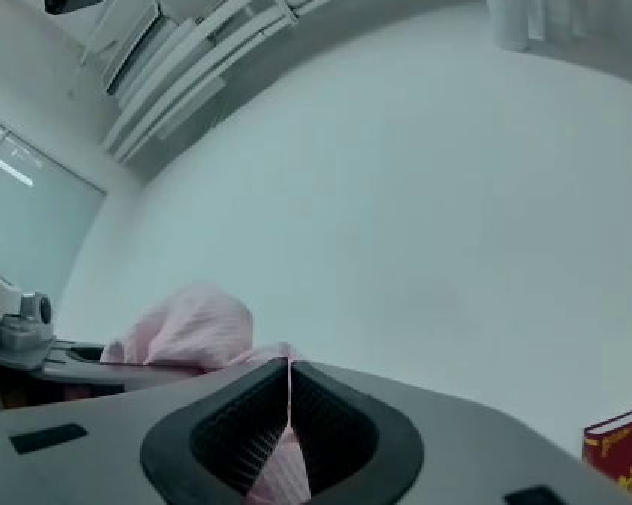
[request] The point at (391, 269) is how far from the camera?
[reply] About 416 mm
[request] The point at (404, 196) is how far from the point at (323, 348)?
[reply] About 347 mm
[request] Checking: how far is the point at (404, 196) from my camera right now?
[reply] About 463 mm
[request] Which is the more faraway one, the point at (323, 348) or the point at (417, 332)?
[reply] The point at (323, 348)
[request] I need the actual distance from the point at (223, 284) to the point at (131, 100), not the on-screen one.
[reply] About 1682 mm
